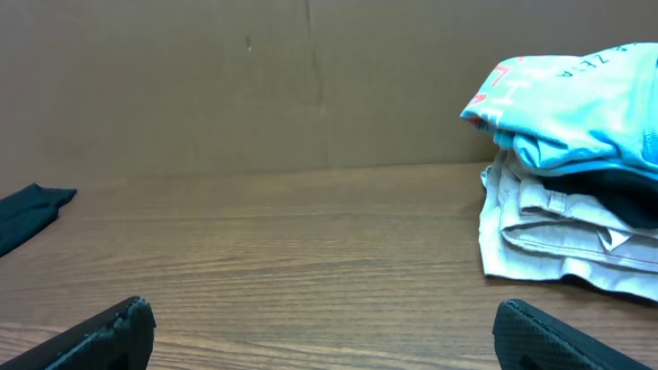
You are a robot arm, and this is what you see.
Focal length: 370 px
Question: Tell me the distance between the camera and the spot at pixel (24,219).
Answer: 58.3 cm

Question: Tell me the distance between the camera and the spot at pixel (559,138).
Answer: 31.0 cm

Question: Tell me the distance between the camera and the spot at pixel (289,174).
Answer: 64.3 cm

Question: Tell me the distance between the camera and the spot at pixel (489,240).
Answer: 36.6 cm

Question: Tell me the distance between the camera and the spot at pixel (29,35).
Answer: 59.9 cm

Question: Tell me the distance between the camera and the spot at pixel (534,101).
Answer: 34.6 cm

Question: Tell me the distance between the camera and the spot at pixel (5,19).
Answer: 59.1 cm

